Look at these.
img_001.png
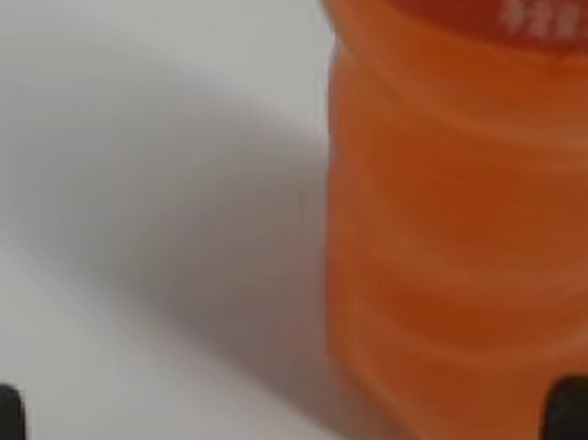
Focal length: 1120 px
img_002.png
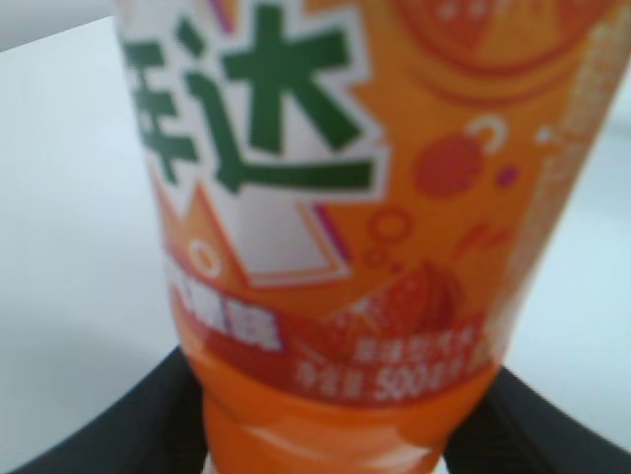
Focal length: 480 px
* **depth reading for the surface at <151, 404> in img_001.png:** 210 millimeters
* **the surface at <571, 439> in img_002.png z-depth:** 73 millimeters
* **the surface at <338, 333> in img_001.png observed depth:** 202 millimeters
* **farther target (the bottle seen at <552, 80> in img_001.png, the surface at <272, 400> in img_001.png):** the surface at <272, 400> in img_001.png
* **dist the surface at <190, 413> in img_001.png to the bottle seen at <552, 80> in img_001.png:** 110 millimeters
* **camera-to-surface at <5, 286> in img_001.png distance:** 227 millimeters
